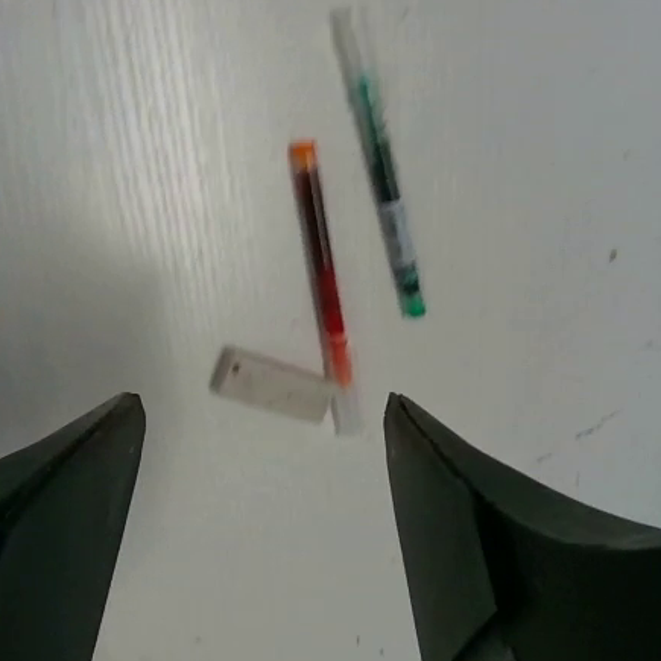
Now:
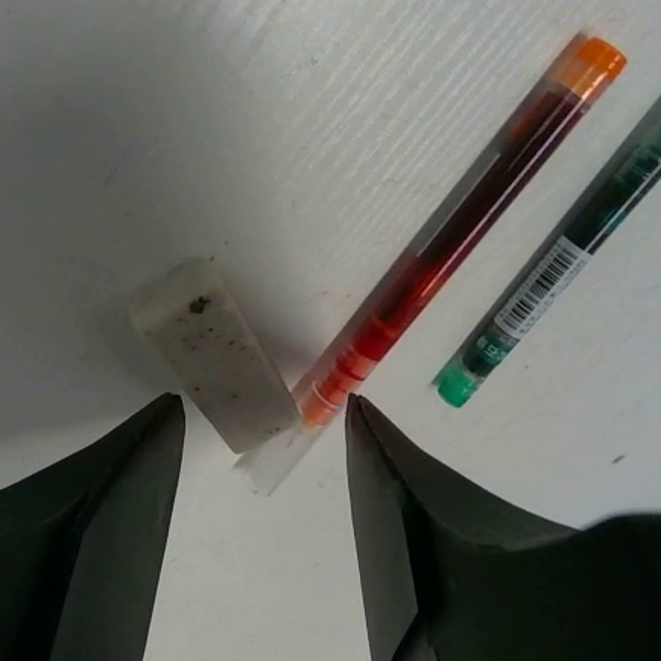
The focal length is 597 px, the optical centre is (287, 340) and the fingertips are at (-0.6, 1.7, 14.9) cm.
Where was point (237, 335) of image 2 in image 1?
[263, 368]
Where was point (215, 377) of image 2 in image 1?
[272, 392]
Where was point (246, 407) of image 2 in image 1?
[301, 397]
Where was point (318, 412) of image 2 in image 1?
[344, 374]
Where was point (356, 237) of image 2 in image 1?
[281, 291]
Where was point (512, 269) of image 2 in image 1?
[377, 237]
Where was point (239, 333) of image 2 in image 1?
[263, 367]
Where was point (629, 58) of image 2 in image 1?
[315, 135]
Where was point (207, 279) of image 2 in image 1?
[233, 357]
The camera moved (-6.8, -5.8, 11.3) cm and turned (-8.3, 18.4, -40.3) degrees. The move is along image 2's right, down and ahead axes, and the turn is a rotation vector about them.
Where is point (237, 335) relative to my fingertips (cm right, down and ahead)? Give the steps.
In image 1: (263, 368)
Lens distortion: small
Corrected for the turn = (263, 368) rotated by (8.3, -18.4, 40.3) degrees = (94, 194)
Shift in x = 94 - 237 = -143 px
Pixels from centre = 94 - 287 = -193 px
Depth = (focal length * move right - pixels from centre * move ahead) / shift = (597 * (-6.8) - (-193) * 11.3) / (-143) = (-4059.6 - (-2180.9)) / (-143) = -1878.7 / (-143) = 13.1 cm
Right of the camera = (x - centre x) * depth / focal length = (237 - 287) * 13.1 / 597 = -1.1 cm
Down from the camera = (y - centre y) * depth / focal length = (335 - 340) * 13.1 / 597 = -0.1 cm
From the fingertips = (right, down, depth) - fingertips = (-1.1, -0.1, 13.1) - (-0.6, 1.7, 14.9) = (-0.5, -1.8, -1.8) cm
Between the fingers? no
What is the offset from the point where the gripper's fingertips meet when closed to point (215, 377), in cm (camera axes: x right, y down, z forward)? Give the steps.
In image 1: (272, 392)
Lens distortion: small
Corrected for the turn = (272, 392) rotated by (8.3, -18.4, 40.3) degrees = (85, 220)
Shift in y = 220 - 377 = -157 px
Pixels from centre = 220 - 340 = -120 px
Depth = (focal length * move down - pixels from centre * move ahead) / shift = (597 * (-5.8) - (-120) * 11.3) / (-157) = (-3462.6 - (-1356)) / (-157) = -2106.6 / (-157) = 13.4 cm
Right of the camera = (x - centre x) * depth / focal length = (215 - 287) * 13.4 / 597 = -1.6 cm
Down from the camera = (y - centre y) * depth / focal length = (377 - 340) * 13.4 / 597 = 0.8 cm
From the fingertips = (right, down, depth) - fingertips = (-1.6, 0.8, 13.4) - (-0.6, 1.7, 14.9) = (-1.0, -0.9, -1.5) cm
Between the fingers? maybe
